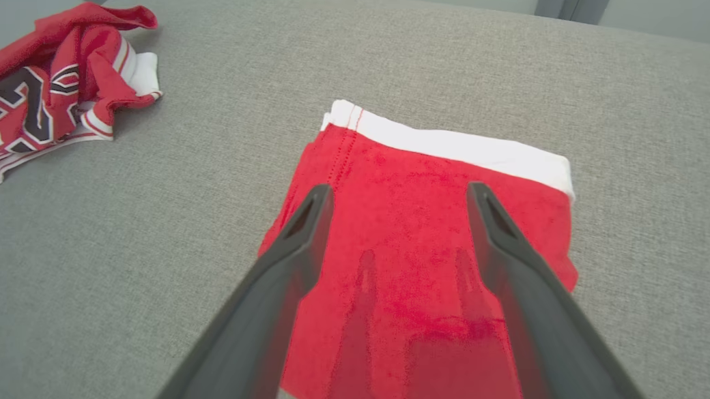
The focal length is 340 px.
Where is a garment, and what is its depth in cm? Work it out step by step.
Location: (35, 99)
Endpoints: (34, 30), (78, 141)
Apparent span = √((78 − 34)² + (141 − 30)²) = 119 px
Physical span ≈ 10.6 cm
Depth = focal length × physical span / apparent span = 340 × 10.6 / 119 = 30.3 cm
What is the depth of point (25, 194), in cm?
29.4
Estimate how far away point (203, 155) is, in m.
0.278
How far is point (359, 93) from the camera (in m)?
0.288
